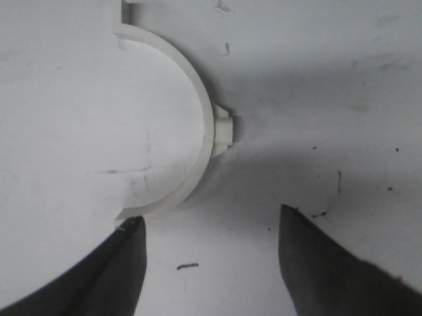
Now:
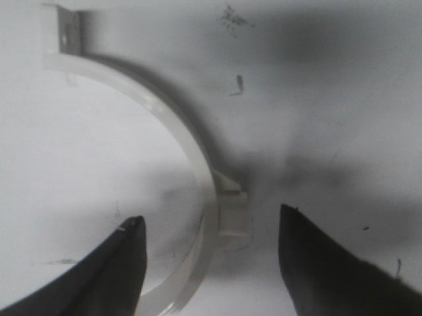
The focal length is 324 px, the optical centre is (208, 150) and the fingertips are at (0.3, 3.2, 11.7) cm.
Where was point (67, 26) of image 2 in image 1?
[124, 9]
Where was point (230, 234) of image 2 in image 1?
[222, 144]
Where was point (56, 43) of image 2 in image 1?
[119, 16]
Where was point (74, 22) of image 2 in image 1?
[126, 8]
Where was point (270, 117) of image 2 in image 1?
[247, 70]
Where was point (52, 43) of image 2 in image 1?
[117, 16]
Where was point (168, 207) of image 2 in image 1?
[182, 132]
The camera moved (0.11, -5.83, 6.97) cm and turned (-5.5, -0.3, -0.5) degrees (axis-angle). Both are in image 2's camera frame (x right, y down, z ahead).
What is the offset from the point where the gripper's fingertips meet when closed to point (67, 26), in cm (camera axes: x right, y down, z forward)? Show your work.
In image 1: (124, 9)
Lens distortion: small
Corrected for the turn = (124, 9) rotated by (5.5, 0.3, 0.5) degrees = (123, -30)
Disparity in x = 123 - 67 = 56 px
Pixels from centre = 123 - 208 = -85 px
Depth = (focal length · move right - pixels from centre · move ahead) / disparity = (324 · 0.11 - (-85) · 6.97) / 56 = (35.64 - (-592.45)) / 56 = 628.09 / 56 = 11.2 cm
Right of the camera = (x - centre x) · depth / focal length = (67 - 208) · 11.2 / 324 = -4.9 cm
Down from the camera = (y - centre y) · depth / focal length = (26 - 150) · 11.2 / 324 = -4.3 cm
Offset = (right, down, depth) - fingertips = (-4.9, -4.3, 11.2) - (0.3, 3.2, 11.7) = (-5.2, -7.5, -0.5) cm
If I closed now, would that point be between the fingertips? no
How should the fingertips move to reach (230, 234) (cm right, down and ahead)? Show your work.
In image 1: (222, 144)
Lens distortion: small
Corrected for the turn = (222, 144) rotated by (5.5, 0.3, 0.5) degrees = (224, 113)
Disparity in y = 113 - 234 = -121 px
Pixels from centre = 113 - 150 = -37 px
Depth = (focal length · move down - pixels from centre · move ahead) / disparity = (324 · (-5.83) - (-37) · 6.97) / (-121) = (-1888.92 - (-257.89)) / (-121) = -1631.03 / (-121) = 13.5 cm
Right of the camera = (x - centre x) · depth / focal length = (230 - 208) · 13.5 / 324 = 0.9 cm
Down from the camera = (y - centre y) · depth / focal length = (234 - 150) · 13.5 / 324 = 3.5 cm
Offset = (right, down, depth) - fingertips = (0.9, 3.5, 13.5) - (0.3, 3.2, 11.7) = (0.6, 0.3, 1.8) cm
If I closed now, would that point be between the fingertips? no
